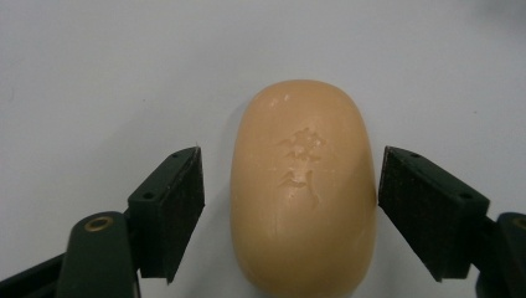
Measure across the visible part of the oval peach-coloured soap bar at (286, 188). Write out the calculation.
Physical size ≈ 5.5 cm
Opposite edges: (231, 188), (374, 188)
Size in pixels = 374 - 231 = 143 px
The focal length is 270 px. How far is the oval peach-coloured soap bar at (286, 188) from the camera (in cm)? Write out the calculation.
Distance = focal length × physical size / size in pixels = 270 × 5.5 / 143 = 10.4 cm
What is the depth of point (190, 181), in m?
0.09
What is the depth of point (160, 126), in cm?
14.2
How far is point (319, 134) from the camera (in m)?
0.11
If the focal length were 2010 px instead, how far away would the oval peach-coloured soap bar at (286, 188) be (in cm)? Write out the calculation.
Distance = focal length × physical size / size in pixels = 2010 × 5.5 / 143 = 77.3 cm
